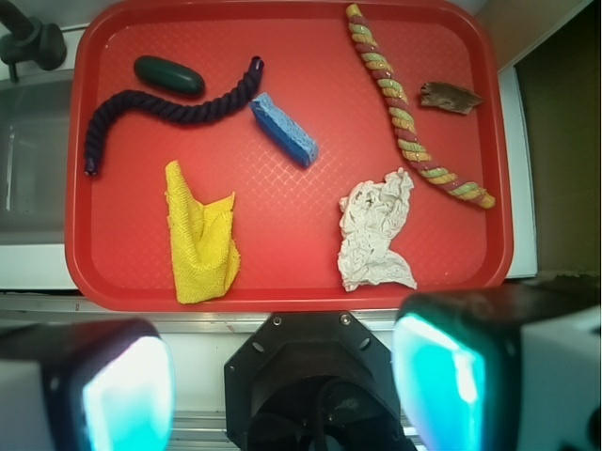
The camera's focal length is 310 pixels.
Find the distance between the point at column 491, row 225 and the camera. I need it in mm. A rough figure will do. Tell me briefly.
289 mm from the camera.
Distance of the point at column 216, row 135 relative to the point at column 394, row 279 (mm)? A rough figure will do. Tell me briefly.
Just about 209 mm.
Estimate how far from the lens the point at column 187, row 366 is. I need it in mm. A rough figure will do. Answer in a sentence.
I'd say 282 mm.
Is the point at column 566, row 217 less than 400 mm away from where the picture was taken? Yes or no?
yes
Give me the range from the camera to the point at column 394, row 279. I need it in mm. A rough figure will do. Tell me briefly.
Around 267 mm.
